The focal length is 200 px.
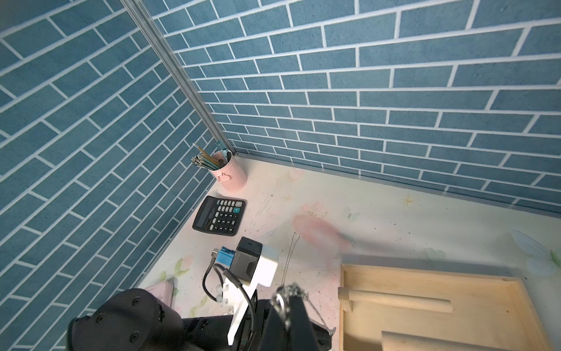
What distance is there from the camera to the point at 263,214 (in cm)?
62.7

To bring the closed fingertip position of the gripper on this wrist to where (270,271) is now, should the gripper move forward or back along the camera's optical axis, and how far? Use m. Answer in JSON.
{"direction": "forward", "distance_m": 0.106}

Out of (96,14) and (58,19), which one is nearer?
(58,19)

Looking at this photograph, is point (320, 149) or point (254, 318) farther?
point (320, 149)

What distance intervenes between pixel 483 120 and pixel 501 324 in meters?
0.340

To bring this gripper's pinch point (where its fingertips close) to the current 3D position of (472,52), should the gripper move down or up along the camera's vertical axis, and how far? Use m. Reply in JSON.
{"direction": "up", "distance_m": 0.235}

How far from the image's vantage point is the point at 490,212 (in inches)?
17.73

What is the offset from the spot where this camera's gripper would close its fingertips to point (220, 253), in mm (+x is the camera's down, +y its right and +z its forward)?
(21, -68, 114)

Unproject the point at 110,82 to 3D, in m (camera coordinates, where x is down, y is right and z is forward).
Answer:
(-0.240, -0.450, 0.511)

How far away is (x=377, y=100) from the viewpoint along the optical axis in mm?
422

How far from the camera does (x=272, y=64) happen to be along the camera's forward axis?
47.3 centimetres

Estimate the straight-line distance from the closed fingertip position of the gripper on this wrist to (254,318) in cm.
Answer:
14.6

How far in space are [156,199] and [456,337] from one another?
2.740 ft

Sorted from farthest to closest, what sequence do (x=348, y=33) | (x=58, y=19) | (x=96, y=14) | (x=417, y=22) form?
(x=96, y=14), (x=58, y=19), (x=348, y=33), (x=417, y=22)

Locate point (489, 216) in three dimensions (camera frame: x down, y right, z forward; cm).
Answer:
(7.4, 46.9, 44.7)

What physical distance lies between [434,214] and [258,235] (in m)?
0.464

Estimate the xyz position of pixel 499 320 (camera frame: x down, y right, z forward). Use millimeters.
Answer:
(230, 385, 348)

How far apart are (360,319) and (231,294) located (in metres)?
0.325

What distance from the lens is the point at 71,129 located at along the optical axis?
468 millimetres

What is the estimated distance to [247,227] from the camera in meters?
0.617

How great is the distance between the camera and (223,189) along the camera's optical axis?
2.447ft

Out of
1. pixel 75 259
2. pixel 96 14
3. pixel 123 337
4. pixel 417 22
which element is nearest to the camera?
pixel 123 337

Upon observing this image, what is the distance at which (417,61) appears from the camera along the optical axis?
1.116 ft

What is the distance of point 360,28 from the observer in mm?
343

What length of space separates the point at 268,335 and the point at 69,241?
70.9 centimetres

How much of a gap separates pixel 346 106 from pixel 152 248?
0.759m

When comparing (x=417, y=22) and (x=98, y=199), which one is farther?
(x=98, y=199)
